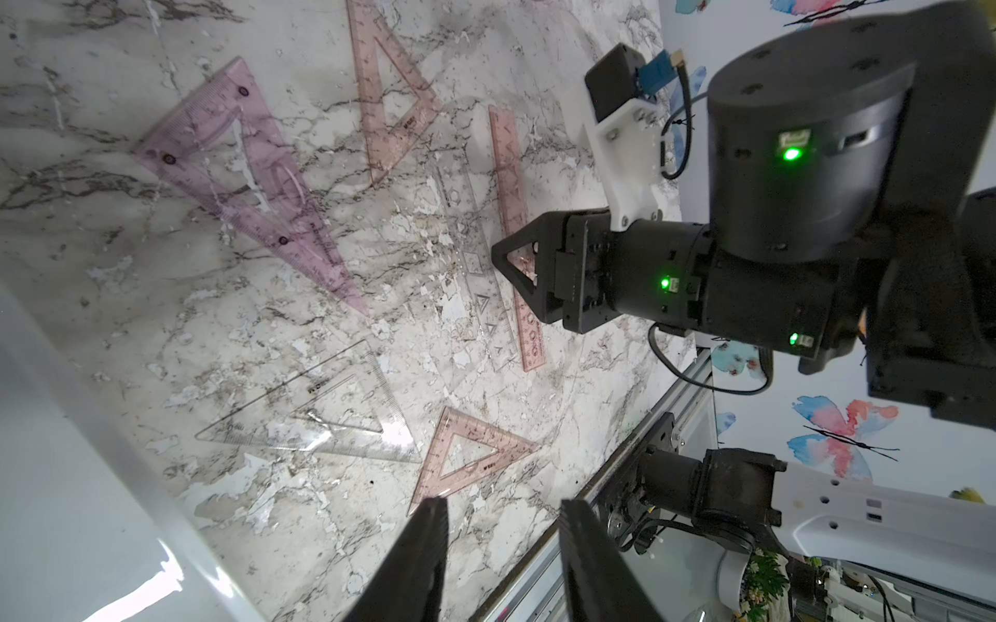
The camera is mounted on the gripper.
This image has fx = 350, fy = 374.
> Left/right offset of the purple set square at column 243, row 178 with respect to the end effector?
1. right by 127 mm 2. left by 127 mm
2
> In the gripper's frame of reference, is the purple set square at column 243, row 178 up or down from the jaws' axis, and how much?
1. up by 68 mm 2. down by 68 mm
1
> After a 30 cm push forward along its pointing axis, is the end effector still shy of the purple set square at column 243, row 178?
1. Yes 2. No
2
